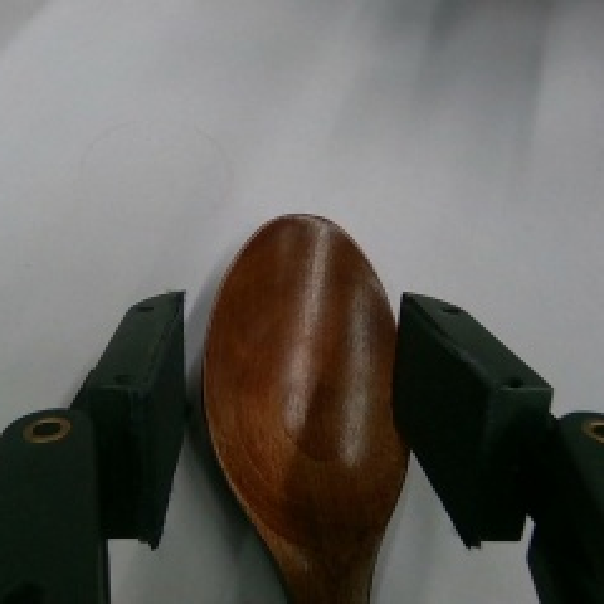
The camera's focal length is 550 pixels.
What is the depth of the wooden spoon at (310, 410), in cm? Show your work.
Physical size ≈ 3.0 cm
Opposite edges: (209, 421), (389, 403)
Size in the image = √((389 − 209)² + (421 − 403)²) = 181 px
Distance from the camera = focal length × physical size ÷ size in the image = 550 × 3.0 ÷ 181 = 9.1 cm
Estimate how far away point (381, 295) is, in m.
0.106
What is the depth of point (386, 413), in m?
0.091
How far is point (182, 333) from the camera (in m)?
0.093
